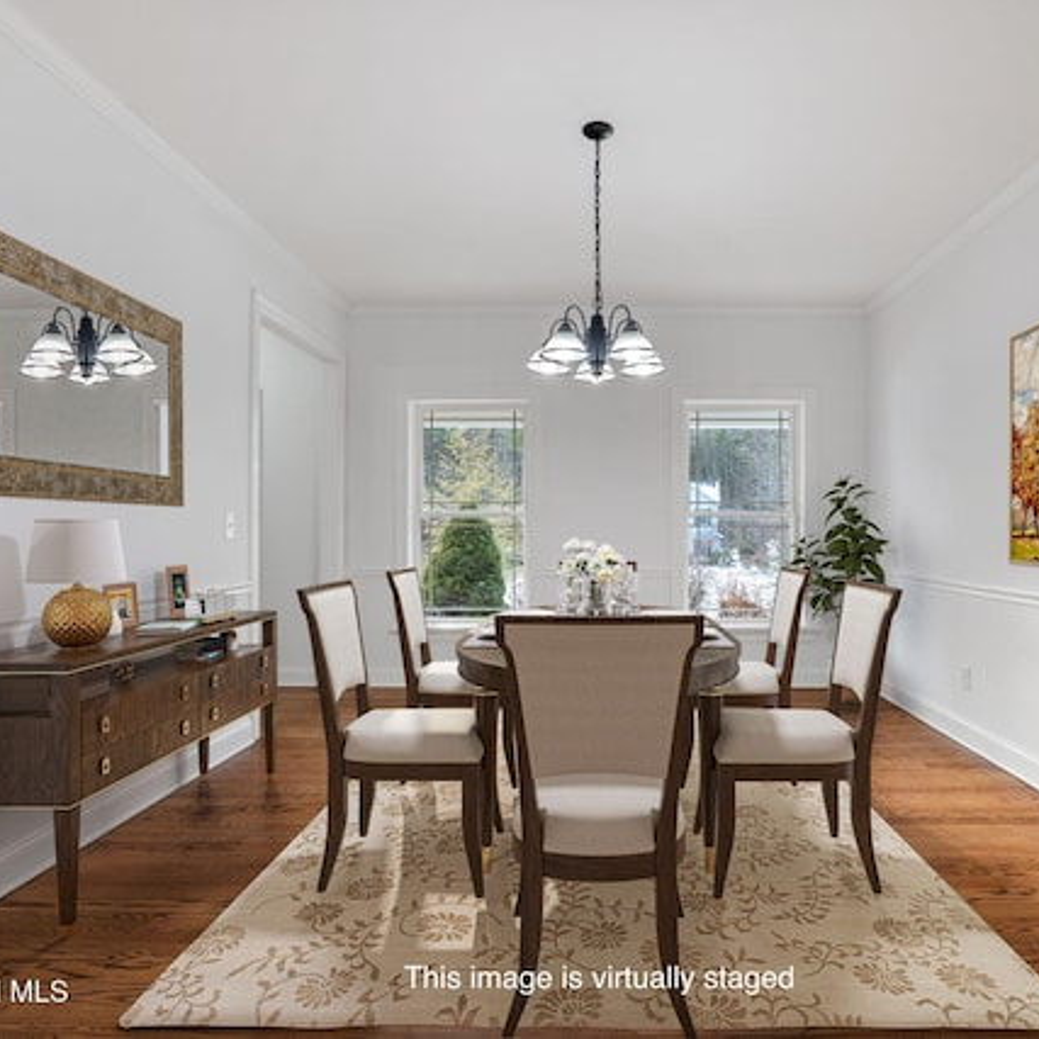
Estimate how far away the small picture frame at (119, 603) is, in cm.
305.5
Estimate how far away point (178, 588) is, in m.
3.42
